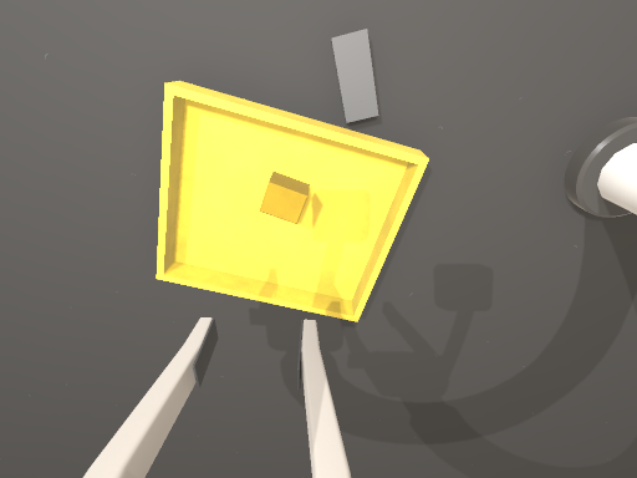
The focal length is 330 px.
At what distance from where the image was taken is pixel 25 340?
16.77 inches

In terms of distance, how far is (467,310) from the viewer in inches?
15.63

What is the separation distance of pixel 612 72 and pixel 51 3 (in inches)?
17.79

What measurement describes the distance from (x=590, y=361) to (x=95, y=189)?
63.1cm

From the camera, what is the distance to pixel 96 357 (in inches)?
17.35

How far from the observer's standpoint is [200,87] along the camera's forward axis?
0.904 ft

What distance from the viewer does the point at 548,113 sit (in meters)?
0.29

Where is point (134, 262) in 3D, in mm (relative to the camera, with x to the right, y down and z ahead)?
(-205, 26, 366)

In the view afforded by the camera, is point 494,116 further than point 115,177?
No

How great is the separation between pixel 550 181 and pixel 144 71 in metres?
0.38

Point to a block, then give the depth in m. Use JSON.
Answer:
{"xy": [285, 198], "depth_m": 0.289}

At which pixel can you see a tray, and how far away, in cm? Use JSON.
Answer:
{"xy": [254, 244], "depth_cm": 35.1}

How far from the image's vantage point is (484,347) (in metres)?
0.43

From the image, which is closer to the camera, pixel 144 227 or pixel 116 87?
pixel 116 87

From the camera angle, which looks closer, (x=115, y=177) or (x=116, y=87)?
(x=116, y=87)

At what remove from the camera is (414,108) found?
287 mm

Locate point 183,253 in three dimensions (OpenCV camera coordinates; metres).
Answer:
(-0.147, 0.016, 0.357)

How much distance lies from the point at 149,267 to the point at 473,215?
354 millimetres

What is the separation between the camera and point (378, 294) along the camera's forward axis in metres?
0.39
